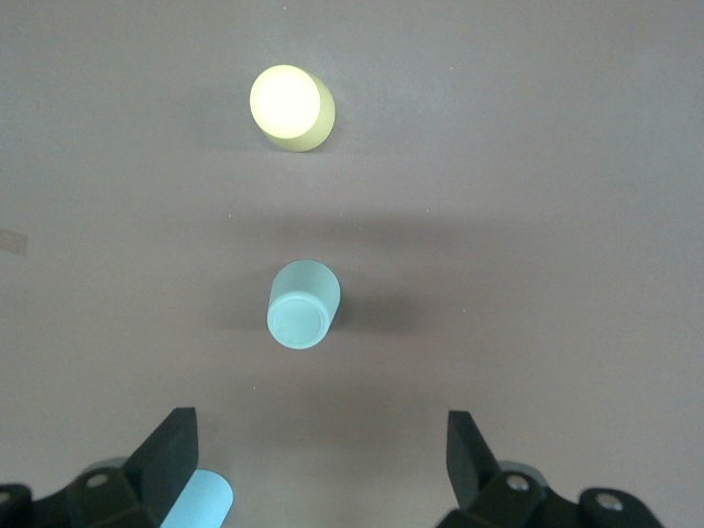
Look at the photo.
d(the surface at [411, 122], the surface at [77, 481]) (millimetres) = 389
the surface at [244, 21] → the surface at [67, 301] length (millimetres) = 352
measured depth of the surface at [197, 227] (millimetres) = 447
